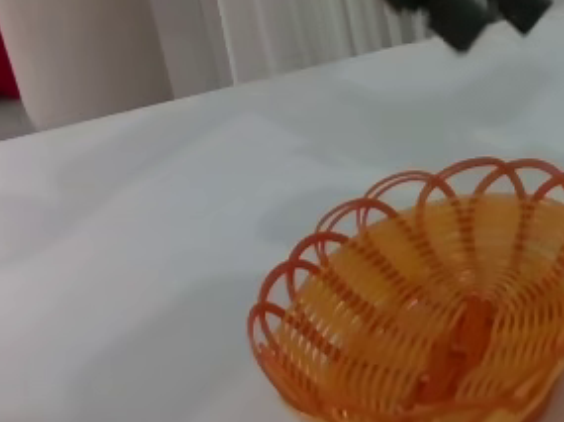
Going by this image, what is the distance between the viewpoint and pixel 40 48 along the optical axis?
2.008 meters

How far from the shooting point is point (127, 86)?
2.028m

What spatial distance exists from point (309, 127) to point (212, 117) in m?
0.078

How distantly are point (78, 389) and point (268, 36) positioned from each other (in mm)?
1104

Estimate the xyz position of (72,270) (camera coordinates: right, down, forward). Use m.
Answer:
(-0.102, 0.029, 0.603)

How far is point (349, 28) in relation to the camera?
1.541 meters

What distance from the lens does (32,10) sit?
1976 mm

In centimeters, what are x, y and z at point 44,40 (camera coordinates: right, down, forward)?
(-38.2, -27.7, 199.7)

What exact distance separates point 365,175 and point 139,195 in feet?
0.419

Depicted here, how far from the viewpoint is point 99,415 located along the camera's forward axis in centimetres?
47.6

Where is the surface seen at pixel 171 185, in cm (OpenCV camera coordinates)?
(-6.2, -1.4, 67.7)

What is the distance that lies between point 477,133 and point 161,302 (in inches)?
8.24

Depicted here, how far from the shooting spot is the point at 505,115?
67.1cm

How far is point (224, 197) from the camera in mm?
647

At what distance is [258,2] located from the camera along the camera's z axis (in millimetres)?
1537

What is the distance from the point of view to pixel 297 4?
1.531m
